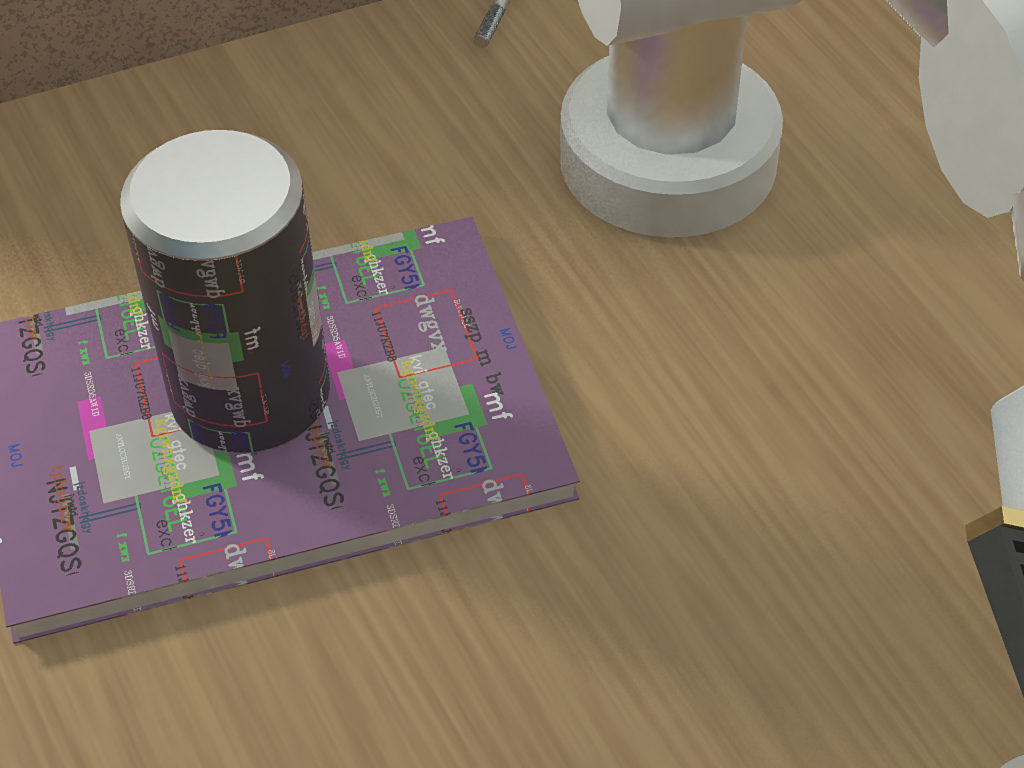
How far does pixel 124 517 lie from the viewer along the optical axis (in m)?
0.715

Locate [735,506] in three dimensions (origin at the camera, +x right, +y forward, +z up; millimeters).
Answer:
(90, 731, -49)

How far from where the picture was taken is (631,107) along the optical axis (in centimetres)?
80.0

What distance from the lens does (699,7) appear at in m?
0.737

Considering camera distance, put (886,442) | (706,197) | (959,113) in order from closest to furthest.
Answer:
(959,113) → (886,442) → (706,197)

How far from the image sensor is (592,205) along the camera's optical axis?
2.714ft

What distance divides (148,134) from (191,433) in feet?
0.672

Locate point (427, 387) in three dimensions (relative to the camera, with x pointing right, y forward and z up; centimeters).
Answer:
(-3.5, 75.5, -0.1)

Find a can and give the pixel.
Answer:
(229, 288)

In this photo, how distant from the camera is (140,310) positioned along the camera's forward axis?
784 millimetres

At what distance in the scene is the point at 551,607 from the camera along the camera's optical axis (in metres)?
0.702

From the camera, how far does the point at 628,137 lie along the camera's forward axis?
0.814m

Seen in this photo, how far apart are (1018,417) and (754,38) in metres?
0.420

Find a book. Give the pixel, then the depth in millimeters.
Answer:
[340,490], 722 millimeters

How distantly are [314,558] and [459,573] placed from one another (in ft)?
0.187

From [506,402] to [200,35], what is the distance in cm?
28.4

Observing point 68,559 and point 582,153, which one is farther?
point 582,153

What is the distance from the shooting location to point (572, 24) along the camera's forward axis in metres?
0.921

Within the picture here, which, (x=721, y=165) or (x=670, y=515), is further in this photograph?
(x=721, y=165)
